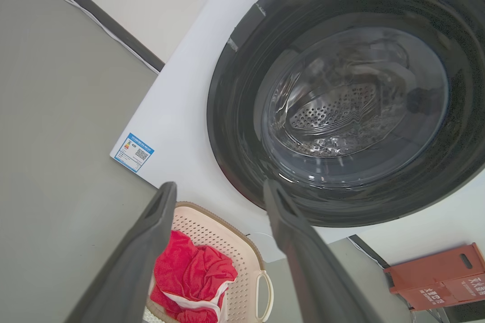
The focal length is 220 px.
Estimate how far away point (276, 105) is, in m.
0.435
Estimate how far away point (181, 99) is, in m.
0.456
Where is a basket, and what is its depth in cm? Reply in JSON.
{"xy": [210, 226], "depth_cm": 56.8}
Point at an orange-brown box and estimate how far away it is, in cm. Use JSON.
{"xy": [443, 276], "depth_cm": 92.7}
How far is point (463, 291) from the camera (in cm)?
89.8
